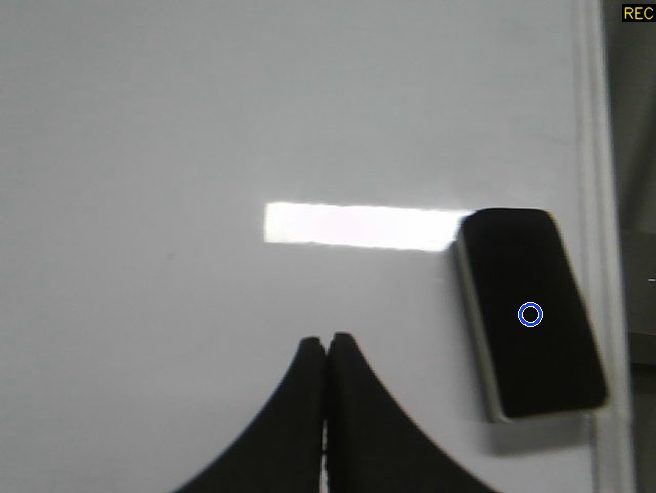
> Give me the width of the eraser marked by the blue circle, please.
approximately 0.060 metres
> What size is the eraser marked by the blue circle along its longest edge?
approximately 0.110 metres
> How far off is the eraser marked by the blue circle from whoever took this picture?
approximately 0.261 metres
